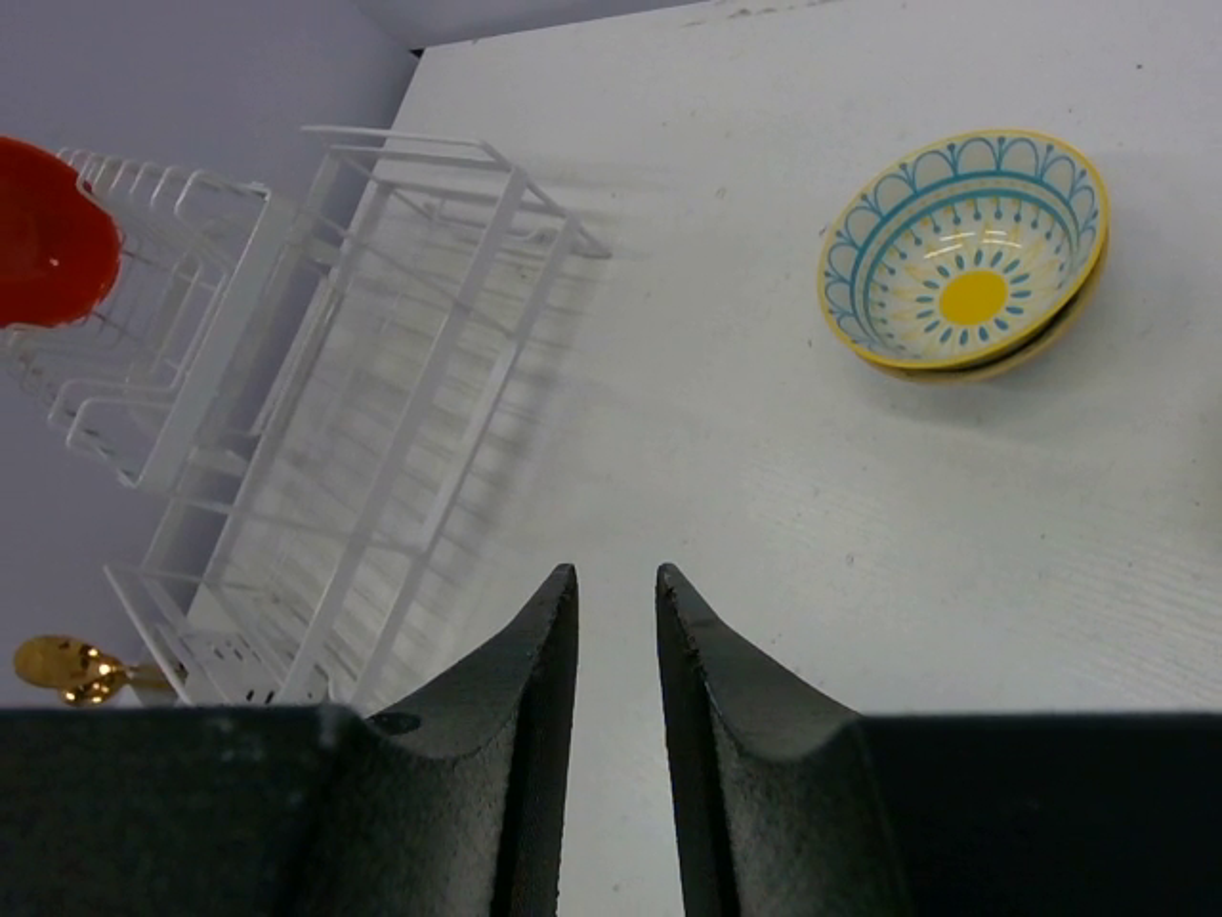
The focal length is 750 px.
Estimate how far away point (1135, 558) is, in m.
0.319
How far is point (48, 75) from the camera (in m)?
0.632
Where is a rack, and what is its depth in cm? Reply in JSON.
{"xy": [363, 381], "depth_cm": 70.6}
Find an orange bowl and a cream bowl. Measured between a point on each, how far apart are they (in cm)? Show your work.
Orange bowl: at (48, 232), depth ~ 47.5 cm
Cream bowl: at (965, 251), depth ~ 37.7 cm
Gap across the image ~ 54.3 cm
Depth gap = 47.5 - 37.7 = 9.8 cm
Total distance = sqrt(gap across the image**2 + depth gap**2) = sqrt(54.3**2 + 9.8**2) = 55.2 cm
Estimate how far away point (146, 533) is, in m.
0.779
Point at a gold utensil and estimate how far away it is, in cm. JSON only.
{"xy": [67, 663], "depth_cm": 54.5}
